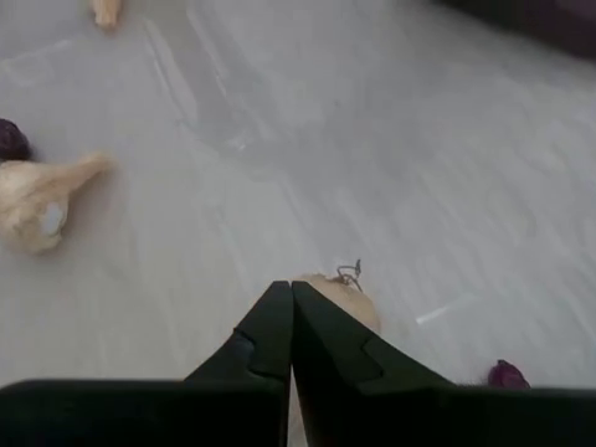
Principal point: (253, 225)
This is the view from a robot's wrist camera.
[request] what's the x/y/z offset of the large dark eggplant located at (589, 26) from the fingertips in centimetres? camera axes: x right, y down, z forward
[reply] (15.9, -11.9, 9.2)
[request] What would the coordinates of the garlic bulb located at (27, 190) be in the camera's reference frame (x right, y down, z forward), in centimetres?
[reply] (-10.7, -1.6, 18.9)
